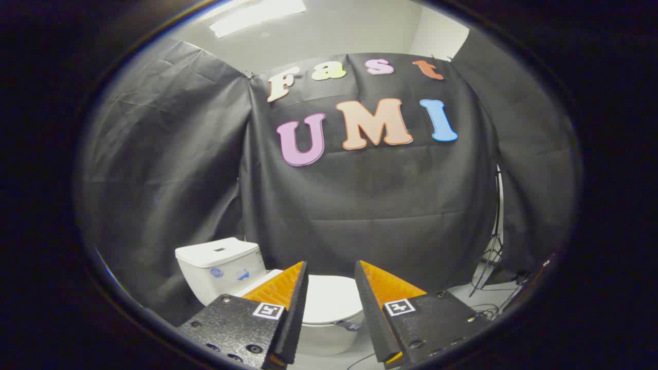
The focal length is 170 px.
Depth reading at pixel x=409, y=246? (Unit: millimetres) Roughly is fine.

Around 628mm

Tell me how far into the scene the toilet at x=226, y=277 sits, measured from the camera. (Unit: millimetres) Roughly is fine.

Around 301mm

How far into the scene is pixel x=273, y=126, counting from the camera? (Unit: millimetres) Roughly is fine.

Around 852mm

